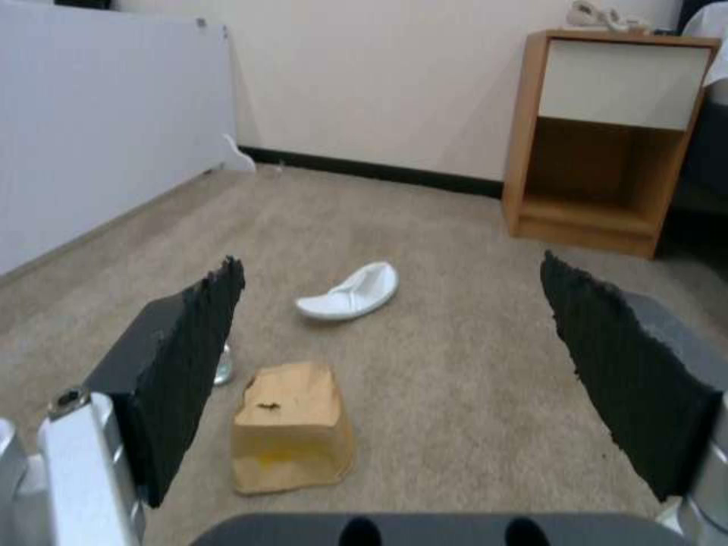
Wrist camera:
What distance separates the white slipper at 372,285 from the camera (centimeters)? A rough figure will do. 82 cm
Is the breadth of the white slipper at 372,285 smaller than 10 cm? yes
